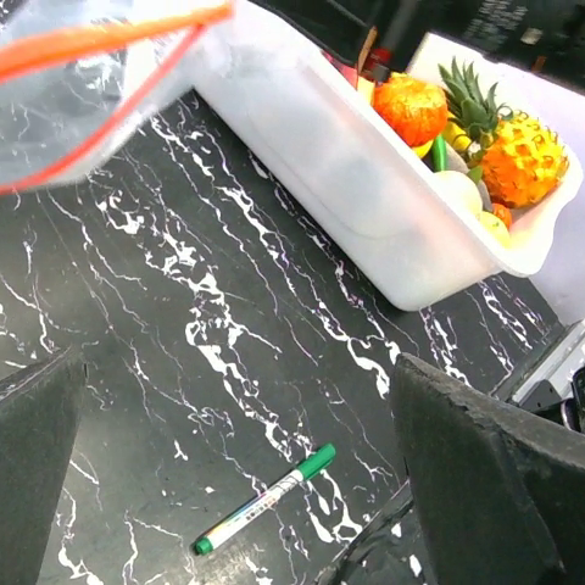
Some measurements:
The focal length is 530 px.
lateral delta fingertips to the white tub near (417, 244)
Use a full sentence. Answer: The sideways correction needed to align the end effector with the white tub is 6.5 inches to the right.
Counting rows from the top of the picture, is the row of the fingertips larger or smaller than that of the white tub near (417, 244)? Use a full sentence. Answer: The row number is larger for the fingertips.
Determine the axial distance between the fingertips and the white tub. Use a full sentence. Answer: The approach-axis offset between the TCP and the white tub is 10.8 inches.
